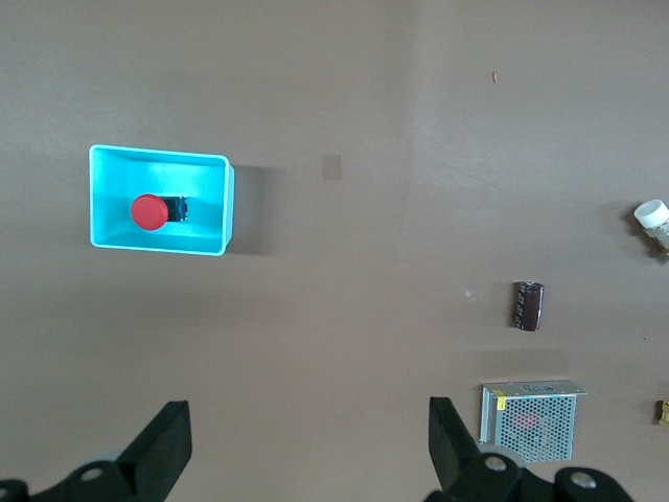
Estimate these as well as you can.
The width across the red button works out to 3.8cm.
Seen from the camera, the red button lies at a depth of 42.5cm.
